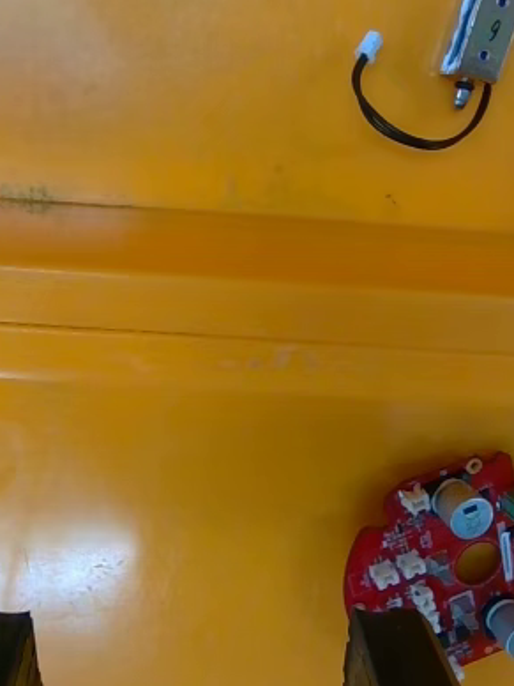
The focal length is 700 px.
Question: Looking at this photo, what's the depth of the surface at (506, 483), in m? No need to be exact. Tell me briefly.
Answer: Maybe 0.27 m.

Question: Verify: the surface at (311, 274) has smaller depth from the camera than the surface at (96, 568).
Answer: yes

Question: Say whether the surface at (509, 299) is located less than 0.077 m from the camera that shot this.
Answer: no

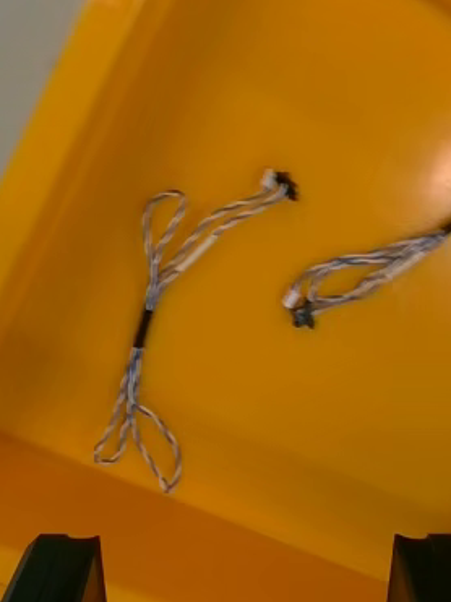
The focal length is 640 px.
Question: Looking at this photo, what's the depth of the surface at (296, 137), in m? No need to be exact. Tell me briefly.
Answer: Maybe 0.28 m.

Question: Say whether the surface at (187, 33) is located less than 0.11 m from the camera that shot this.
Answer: no

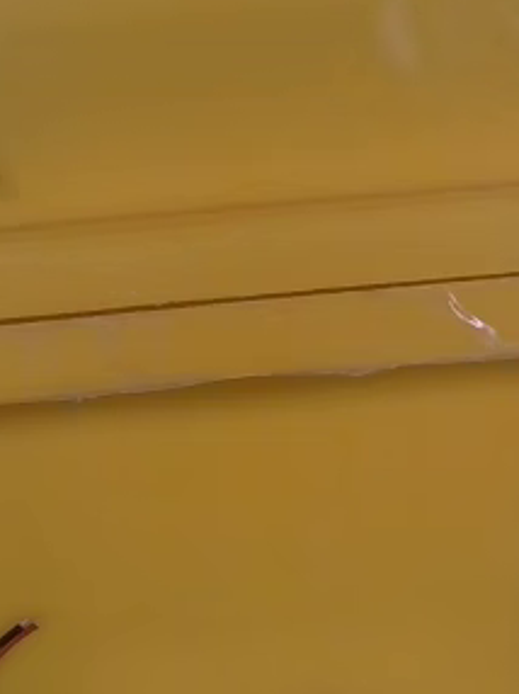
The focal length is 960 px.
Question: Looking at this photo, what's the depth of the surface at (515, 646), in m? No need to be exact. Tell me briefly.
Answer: Maybe 0.27 m.

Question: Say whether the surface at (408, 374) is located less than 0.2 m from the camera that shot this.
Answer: no

